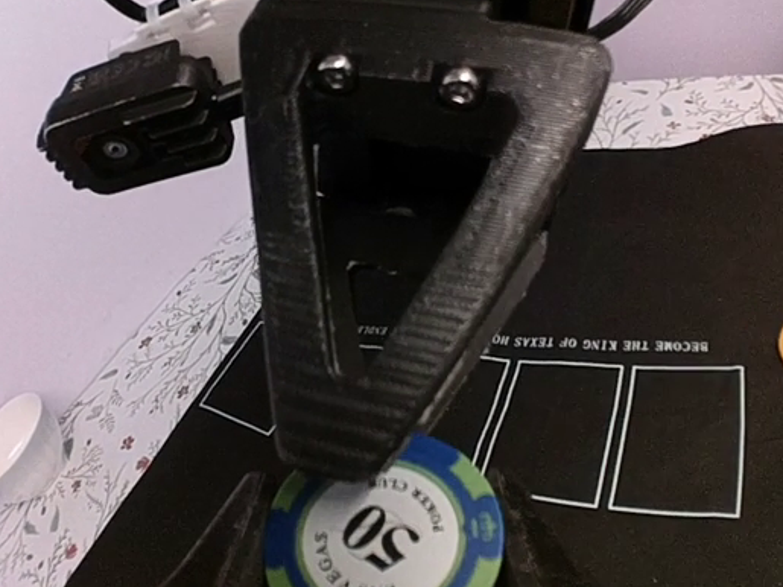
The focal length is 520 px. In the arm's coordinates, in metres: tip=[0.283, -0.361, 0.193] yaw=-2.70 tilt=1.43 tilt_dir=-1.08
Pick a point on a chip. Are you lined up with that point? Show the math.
Chip: pixel (411, 537)
Going straight down, the gripper lands at: (380, 497)
Offset right in the image ≈ 0.010 m
Offset up in the image ≈ -0.016 m
Image right, in the arm's axes = (cos(yaw), sin(yaw)) = (cos(-2.70), sin(-2.70)) = (-0.904, -0.427)
Image up, in the arm's axes = (-sin(yaw), cos(yaw)) = (0.427, -0.904)
Move = offset right × image right + offset up × image up = 0.010 × (-0.904, -0.427) + (-0.016) × (0.427, -0.904) = (-0.016, 0.010) m
Goal = tip + move = (0.283, -0.361) + (-0.016, 0.010) = (0.267, -0.351) m
Distance to move = √((-0.016)² + 0.010²) = 0.019 m
Lined up (within 0.02 m)? 0.019 < 0.02, so yes
